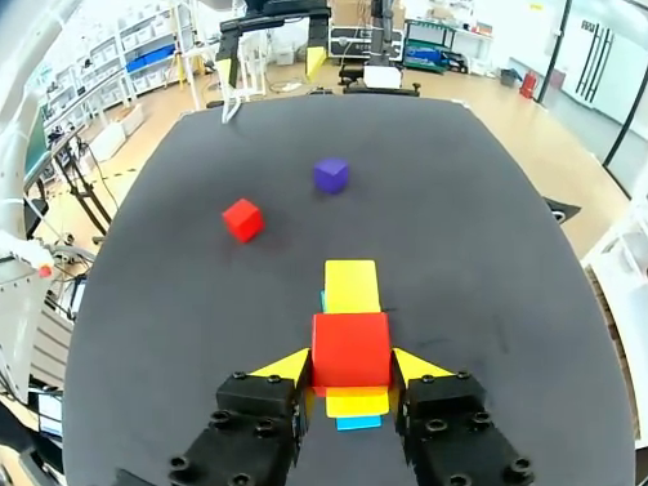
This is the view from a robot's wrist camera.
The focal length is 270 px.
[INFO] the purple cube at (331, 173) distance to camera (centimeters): 31.0
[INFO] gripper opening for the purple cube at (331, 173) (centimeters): 4.1
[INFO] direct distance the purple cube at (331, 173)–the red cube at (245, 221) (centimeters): 11.5
